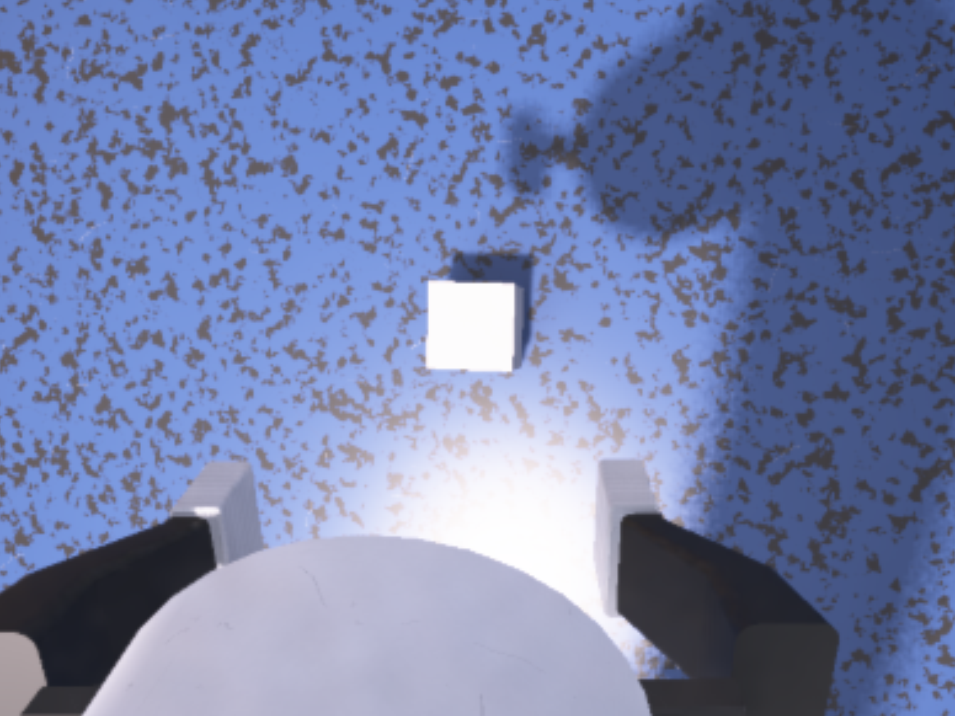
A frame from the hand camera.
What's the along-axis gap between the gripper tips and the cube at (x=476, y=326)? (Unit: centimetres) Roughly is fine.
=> Around 21 cm.
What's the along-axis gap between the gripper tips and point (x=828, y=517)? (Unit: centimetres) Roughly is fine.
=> Around 20 cm.
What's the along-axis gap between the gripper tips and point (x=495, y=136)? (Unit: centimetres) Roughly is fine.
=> Around 27 cm.
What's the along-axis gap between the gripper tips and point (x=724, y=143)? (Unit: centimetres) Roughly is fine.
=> Around 26 cm.
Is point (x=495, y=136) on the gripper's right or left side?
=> Right.
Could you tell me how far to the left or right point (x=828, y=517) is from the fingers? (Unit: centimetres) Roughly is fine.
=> 17 cm to the right.
